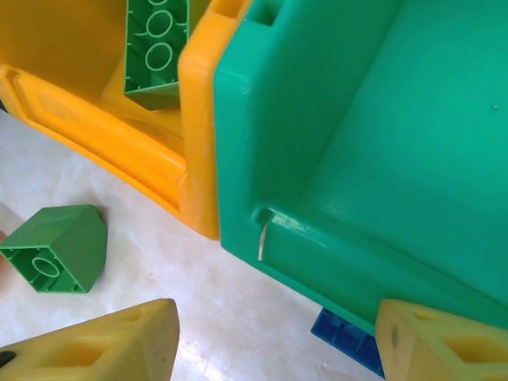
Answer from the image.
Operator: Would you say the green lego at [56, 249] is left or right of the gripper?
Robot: left
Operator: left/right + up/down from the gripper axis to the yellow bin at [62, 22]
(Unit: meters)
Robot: left 0.097 m; up 0.073 m
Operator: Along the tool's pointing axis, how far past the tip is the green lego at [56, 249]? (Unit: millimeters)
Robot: 51 mm
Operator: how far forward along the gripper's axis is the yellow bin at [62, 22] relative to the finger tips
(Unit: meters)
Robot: 0.101 m
